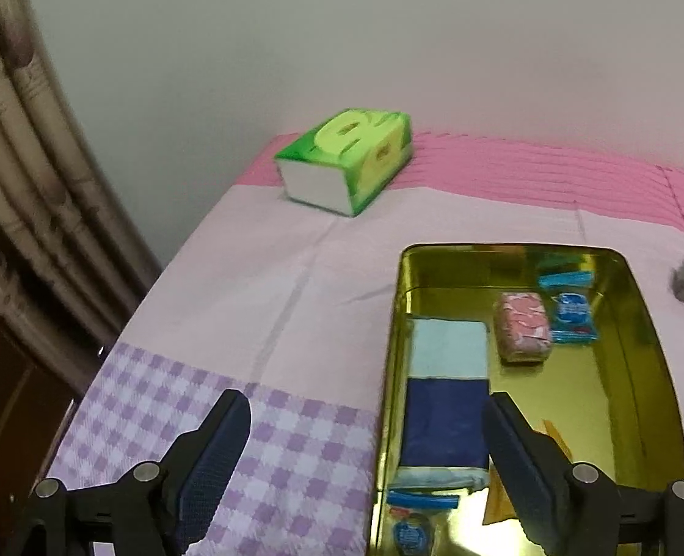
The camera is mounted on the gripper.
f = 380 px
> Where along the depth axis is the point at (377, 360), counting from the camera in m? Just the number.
0.263
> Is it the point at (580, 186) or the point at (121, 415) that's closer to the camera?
point at (121, 415)
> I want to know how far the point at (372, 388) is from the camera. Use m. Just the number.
0.248
